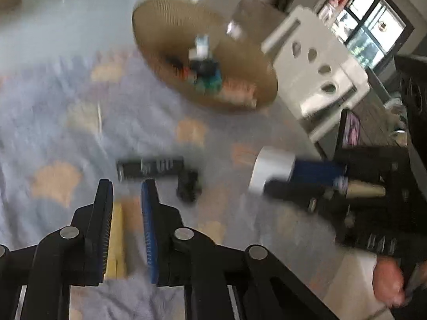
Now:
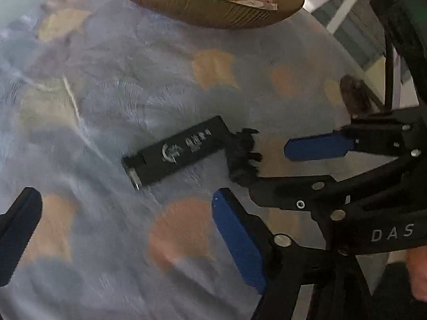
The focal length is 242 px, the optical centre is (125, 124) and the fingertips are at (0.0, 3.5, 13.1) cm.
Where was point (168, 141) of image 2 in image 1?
[146, 161]
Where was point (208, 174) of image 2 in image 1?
[164, 188]
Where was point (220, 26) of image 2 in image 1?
[203, 107]
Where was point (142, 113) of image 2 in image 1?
[136, 141]
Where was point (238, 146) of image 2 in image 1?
[186, 176]
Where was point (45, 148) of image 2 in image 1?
[75, 141]
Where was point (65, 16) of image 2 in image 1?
[111, 70]
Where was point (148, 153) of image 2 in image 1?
[133, 164]
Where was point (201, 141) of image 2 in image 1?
[166, 167]
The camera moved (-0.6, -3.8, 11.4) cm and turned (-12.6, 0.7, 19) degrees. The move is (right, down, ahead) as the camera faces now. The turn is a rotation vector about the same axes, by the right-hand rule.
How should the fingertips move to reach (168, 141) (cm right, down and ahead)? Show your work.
Match in image 1: (146, 161)
Lens distortion: small
Without the rotation = (146, 161) rotated by (12.6, -0.7, -19) degrees = (145, 100)
Shift in y = 100 − 141 = -41 px
Pixels from centre = 100 − 124 = -24 px
Depth = (focal length × move down − pixels from centre × move ahead) / shift = (242 × (-3.8) − (-24) × 11.4) / (-41) = (-919.6 − (-273.6)) / (-41) = -646 / (-41) = 15.8 cm
Right of the camera = (x − centre x) × depth / focal length = (168 − 125) × 15.8 / 242 = 2.8 cm
Down from the camera = (y − centre y) × depth / focal length = (141 − 124) × 15.8 / 242 = 1.1 cm
From the fingertips = (right, down, depth) − fingertips = (2.8, 1.1, 15.8) − (0.0, 3.5, 13.1) = (2.8, -2.4, 2.7) cm
Between the fingers? no
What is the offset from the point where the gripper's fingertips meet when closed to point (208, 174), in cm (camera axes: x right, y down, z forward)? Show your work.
Match in image 1: (164, 188)
Lens distortion: small
Without the rotation = (164, 188) rotated by (12.6, -0.7, -19) degrees = (170, 119)
Shift in y = 119 − 174 = -55 px
Pixels from centre = 119 − 124 = -5 px
Depth = (focal length × move down − pixels from centre × move ahead) / shift = (242 × (-3.8) − (-5) × 11.4) / (-55) = (-919.6 − (-57)) / (-55) = -862.6 / (-55) = 15.7 cm
Right of the camera ≈ 5.7 cm
Down from the camera ≈ 3.4 cm
From the fingertips = (right, down, depth) − fingertips = (5.7, 3.4, 15.7) − (0.0, 3.5, 13.1) = (5.7, -0.1, 2.6) cm
Between the fingers? no
